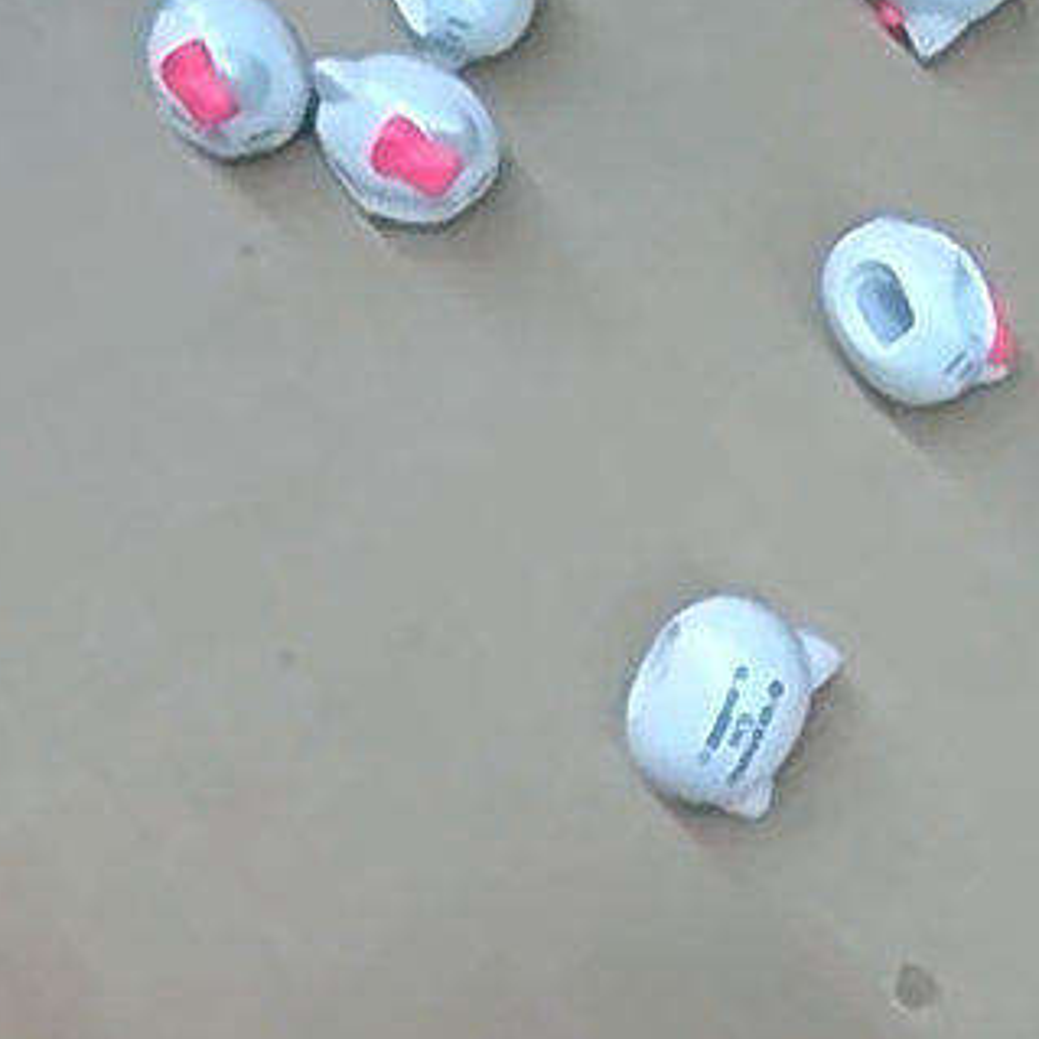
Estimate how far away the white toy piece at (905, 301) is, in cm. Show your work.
Edge pixels: (824, 314), (1006, 315)
Actual size ≈ 2.5 cm
Apparent size = sqrt((1006 - 824)^2 + (315 - 314)^2) = 182 px
Focal length ≈ 2150 px
Distance from the camera = focal length * actual size / apparent size = 2150 * 2.5 / 182 = 29.5 cm
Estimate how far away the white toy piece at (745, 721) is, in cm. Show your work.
Edge pixels: (769, 608), (671, 801)
Actual size ≈ 2.7 cm
Apparent size = sqrt((769 - 671)^2 + (801 - 608)^2) = 216 px
Distance from the camera = focal length * actual size / apparent size = 2150 * 2.7 / 216 = 26.9 cm
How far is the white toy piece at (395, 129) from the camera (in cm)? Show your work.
Edge pixels: (315, 139), (500, 139)
Actual size ≈ 2.6 cm
Apparent size = 500 - 315 = 185 px
Distance from the camera = focal length * actual size / apparent size = 2150 * 2.6 / 185 = 30.2 cm
